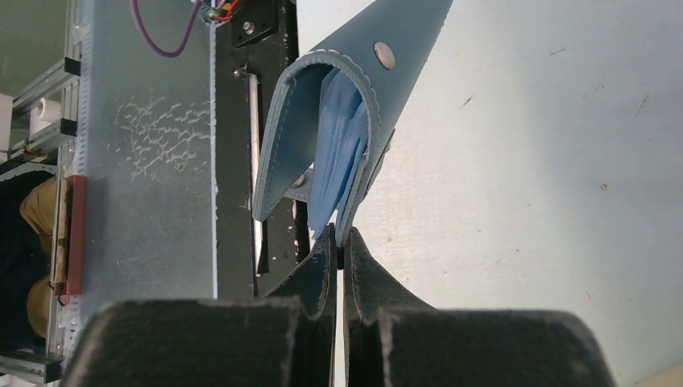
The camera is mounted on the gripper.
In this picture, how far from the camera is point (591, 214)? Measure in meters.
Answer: Close to 0.23 meters.
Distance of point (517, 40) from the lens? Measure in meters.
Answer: I'd say 0.27 meters.
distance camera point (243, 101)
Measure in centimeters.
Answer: About 42 centimeters.
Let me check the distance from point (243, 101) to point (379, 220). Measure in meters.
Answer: It's about 0.23 meters.
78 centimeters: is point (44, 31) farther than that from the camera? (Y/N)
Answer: Y
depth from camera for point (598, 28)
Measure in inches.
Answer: Somewhere near 10 inches.
